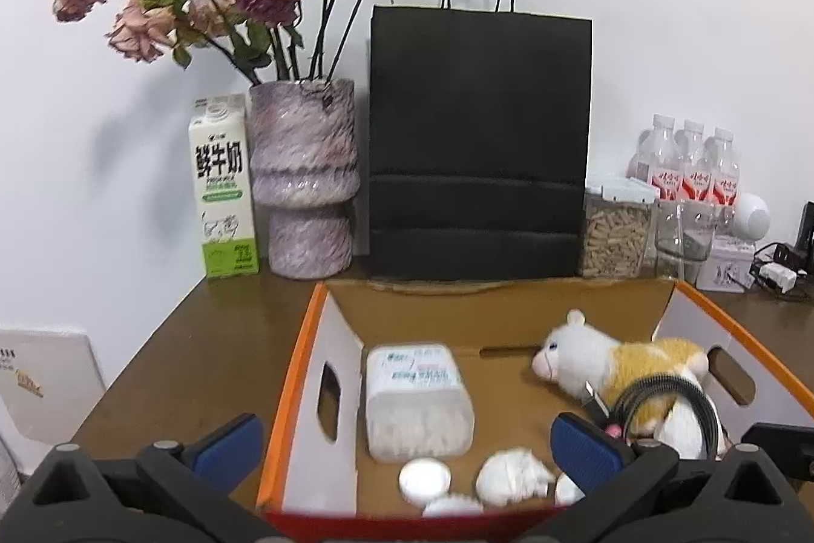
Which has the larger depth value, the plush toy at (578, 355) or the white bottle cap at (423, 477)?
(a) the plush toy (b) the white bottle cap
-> a
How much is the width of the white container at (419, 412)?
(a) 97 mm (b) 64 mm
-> b
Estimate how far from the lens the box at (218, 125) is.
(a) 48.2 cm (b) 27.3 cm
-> a
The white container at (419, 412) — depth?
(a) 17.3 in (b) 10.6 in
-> b
